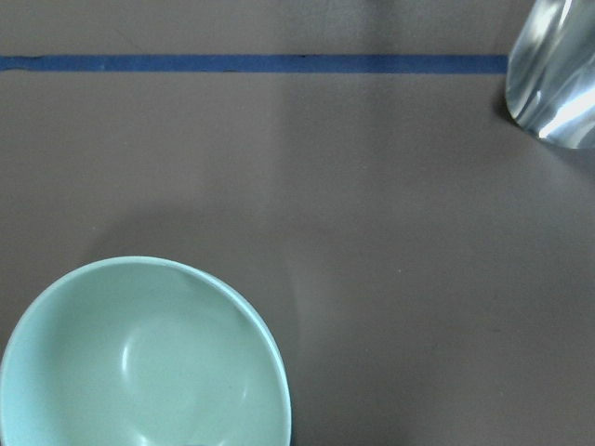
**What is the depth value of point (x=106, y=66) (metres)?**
0.251

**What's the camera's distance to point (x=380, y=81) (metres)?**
0.231

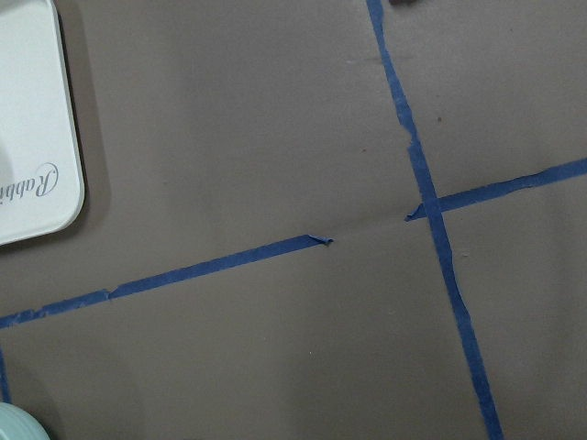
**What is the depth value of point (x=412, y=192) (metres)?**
0.297

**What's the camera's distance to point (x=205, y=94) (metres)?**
0.338

